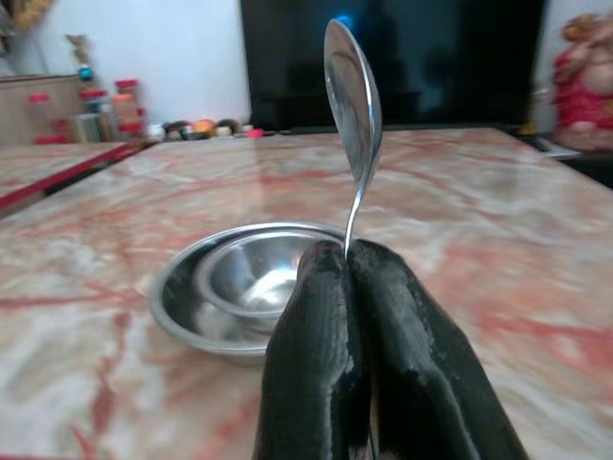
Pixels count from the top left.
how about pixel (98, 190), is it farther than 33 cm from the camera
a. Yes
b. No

a.

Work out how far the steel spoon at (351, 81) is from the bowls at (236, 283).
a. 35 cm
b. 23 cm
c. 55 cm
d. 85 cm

b.

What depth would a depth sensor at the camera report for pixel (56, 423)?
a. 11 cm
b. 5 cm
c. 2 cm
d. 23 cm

d.

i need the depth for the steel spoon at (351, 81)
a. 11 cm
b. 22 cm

a.

